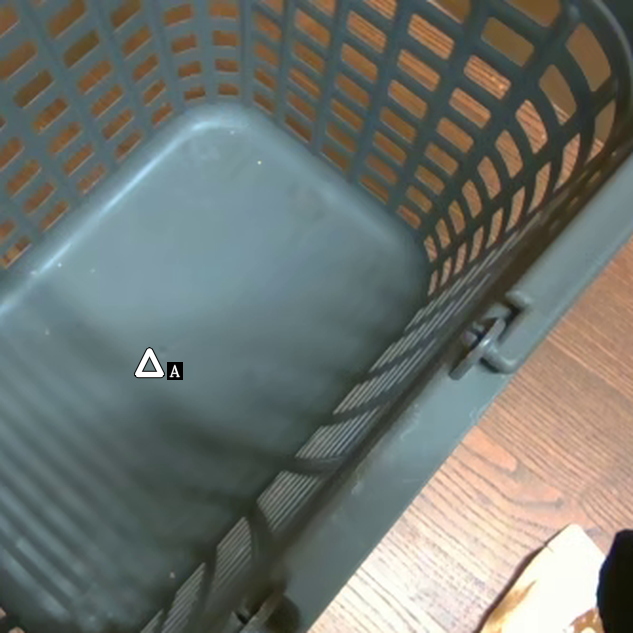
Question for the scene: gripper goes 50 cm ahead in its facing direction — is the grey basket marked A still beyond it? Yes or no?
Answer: No.
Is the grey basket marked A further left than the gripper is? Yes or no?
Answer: Yes.
